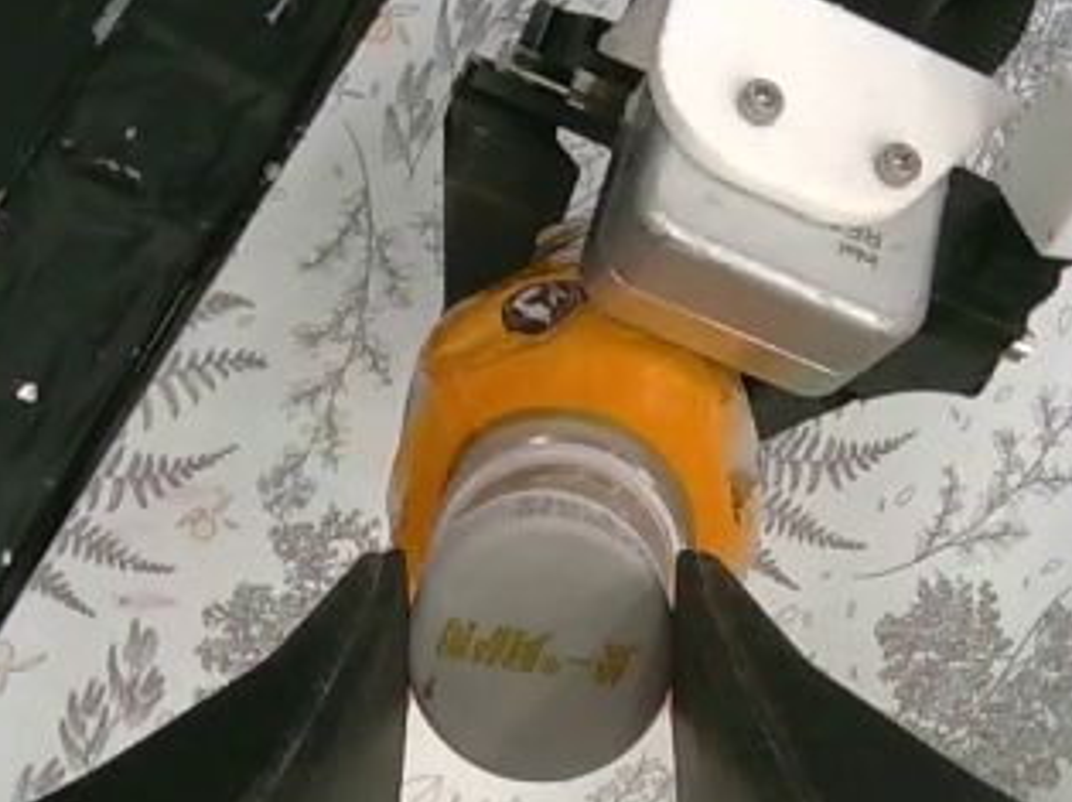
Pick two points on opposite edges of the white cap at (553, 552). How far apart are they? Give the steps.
Actual size ~ 4.3 cm
Endpoints: (522, 779), (572, 417)
Size in the image = sqrt((572 - 522)**2 + (779 - 417)**2) = 365 px
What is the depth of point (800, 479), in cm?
46.0
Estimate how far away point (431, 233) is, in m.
0.446
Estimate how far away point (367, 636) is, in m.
0.115
